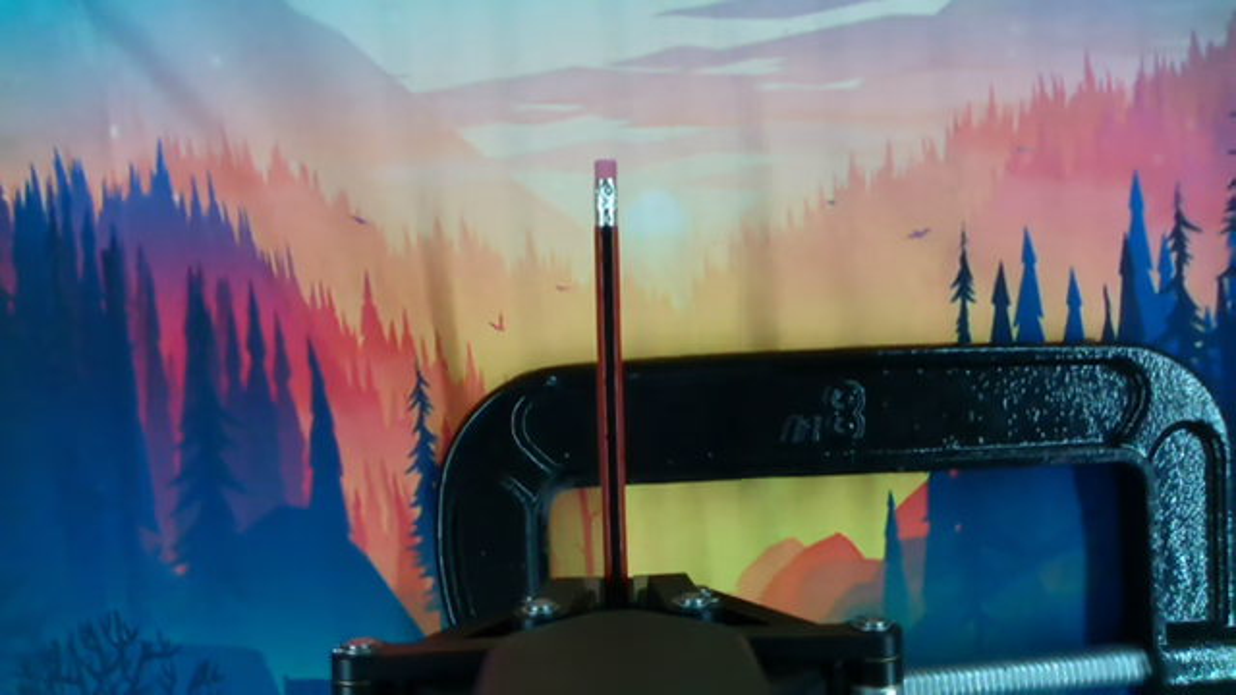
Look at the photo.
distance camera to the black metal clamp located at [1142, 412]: 12.9 inches
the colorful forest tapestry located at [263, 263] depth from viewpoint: 12.7 inches
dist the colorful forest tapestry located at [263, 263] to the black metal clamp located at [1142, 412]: 13.1 inches
